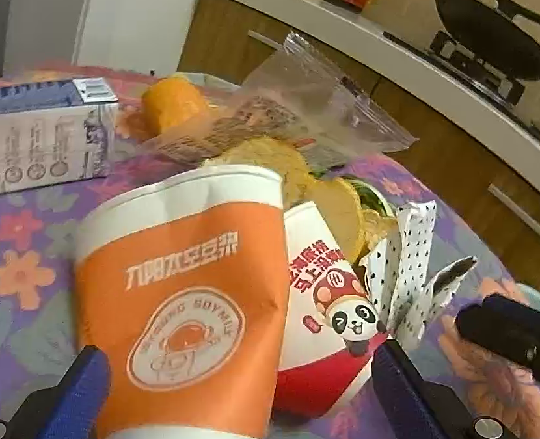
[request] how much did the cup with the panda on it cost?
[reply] Can't tell from the photo.
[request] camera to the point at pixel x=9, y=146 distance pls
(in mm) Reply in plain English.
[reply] The distance from the camera to the point at pixel x=9, y=146 is 186 mm.
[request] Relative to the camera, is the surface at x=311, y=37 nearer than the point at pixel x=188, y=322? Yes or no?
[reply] no
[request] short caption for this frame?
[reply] Printed cups and clutter on a floral table
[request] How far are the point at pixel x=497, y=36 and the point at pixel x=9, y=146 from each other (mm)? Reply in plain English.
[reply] As the crow flies, the point at pixel x=497, y=36 to the point at pixel x=9, y=146 is 781 mm.
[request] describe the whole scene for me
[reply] An orange and white cup stands at the front of a cluttered table with a floral cover, next to a red and white cup with a cartoon panda. Behind them are crinkled clear plastic, some yellowish round slices and a crumpled white piece with dark dots, with a printed box off to the left. Dark gripper parts show along the bottom and right edges.
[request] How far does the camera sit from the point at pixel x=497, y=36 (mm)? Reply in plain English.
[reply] Seen from the camera, the point at pixel x=497, y=36 lies at a depth of 613 mm.
